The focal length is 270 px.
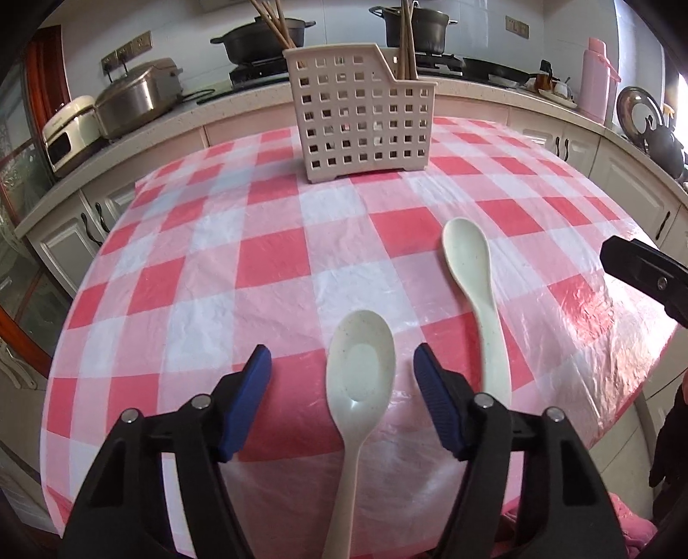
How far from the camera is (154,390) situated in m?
0.131

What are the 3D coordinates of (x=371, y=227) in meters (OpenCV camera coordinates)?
(0.023, -0.046, 0.215)

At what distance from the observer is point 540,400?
110 millimetres

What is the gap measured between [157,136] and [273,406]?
0.553 meters

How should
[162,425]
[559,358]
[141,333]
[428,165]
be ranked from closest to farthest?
[162,425], [559,358], [141,333], [428,165]

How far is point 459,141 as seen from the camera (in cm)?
36.7

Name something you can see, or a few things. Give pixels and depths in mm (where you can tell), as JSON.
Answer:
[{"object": "pink thermos", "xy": [598, 78]}, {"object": "beige perforated utensil basket", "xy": [359, 116], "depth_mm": 225}, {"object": "rice cooker", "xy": [138, 99]}]

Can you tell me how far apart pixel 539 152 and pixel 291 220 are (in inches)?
19.41

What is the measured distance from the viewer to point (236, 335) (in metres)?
0.157

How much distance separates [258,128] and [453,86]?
428mm

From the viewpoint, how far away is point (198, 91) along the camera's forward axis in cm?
72.6

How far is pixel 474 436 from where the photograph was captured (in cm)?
6.3

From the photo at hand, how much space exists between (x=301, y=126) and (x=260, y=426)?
0.250 m

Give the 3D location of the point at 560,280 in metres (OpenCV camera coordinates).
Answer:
(0.177, -0.003, 0.164)

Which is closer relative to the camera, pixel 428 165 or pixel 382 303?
pixel 382 303

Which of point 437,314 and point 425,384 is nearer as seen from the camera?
point 425,384

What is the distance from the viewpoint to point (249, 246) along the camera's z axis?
21.3 cm

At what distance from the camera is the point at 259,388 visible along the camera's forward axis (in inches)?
3.98
